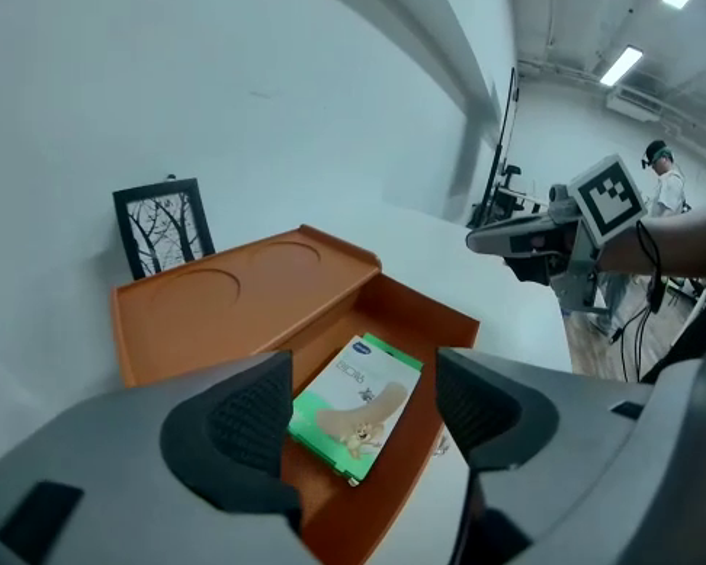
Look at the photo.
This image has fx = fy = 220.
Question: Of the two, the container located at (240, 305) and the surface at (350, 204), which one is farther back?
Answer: surface at (350, 204)

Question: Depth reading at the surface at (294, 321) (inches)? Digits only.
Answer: 7.2

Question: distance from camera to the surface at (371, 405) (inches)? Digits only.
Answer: 6.5

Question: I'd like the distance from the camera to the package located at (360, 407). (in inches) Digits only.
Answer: 6.5

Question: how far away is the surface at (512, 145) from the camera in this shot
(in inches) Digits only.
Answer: 128.4

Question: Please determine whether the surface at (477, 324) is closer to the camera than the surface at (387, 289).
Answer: yes

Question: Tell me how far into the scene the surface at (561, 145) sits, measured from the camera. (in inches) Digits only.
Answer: 100.7

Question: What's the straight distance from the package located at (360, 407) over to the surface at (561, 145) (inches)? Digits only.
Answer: 205.0

